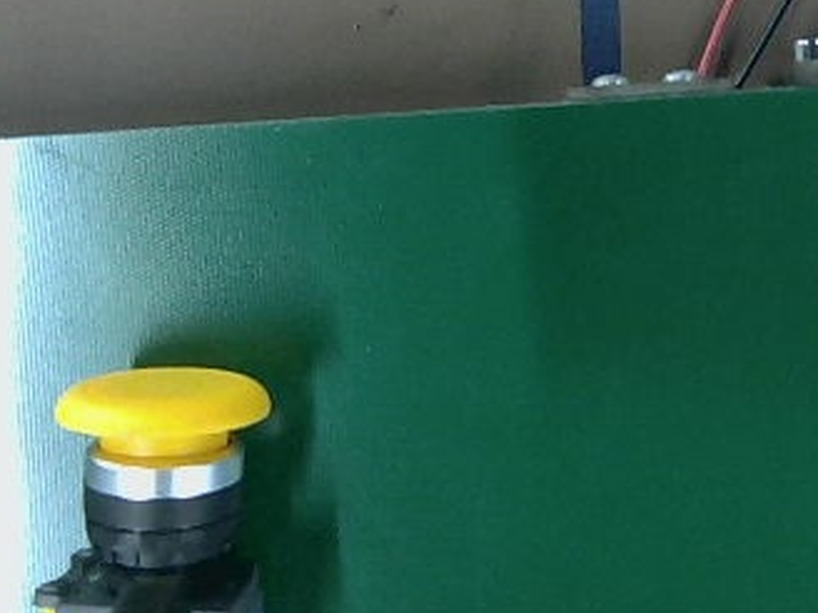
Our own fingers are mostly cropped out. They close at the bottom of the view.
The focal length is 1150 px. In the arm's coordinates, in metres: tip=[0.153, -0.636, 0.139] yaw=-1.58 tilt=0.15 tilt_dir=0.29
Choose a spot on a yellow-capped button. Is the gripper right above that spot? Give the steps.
Yellow-capped button: at (150, 414)
Where the gripper would land: (530, 492)
Offset right in the image ≈ -0.074 m
Offset up in the image ≈ 0.019 m
Image right, in the arm's axes = (cos(yaw), sin(yaw)) = (cos(-1.58), sin(-1.58)) = (-0.009, -1.000)
Image up, in the arm's axes = (-sin(yaw), cos(yaw)) = (1.000, -0.009)
Move = offset right * image right + offset up * image up = -0.074 * (-0.009, -1.000) + 0.019 * (1.000, -0.009) = (0.020, 0.074) m
New position = tip + move = (0.153, -0.636) + (0.020, 0.074) = (0.173, -0.562) m
Length of the move = sqrt(0.020^2 + 0.074^2) = 0.077 m
Lined up (within 0.02 m)? 0.077 >= 0.02, so no
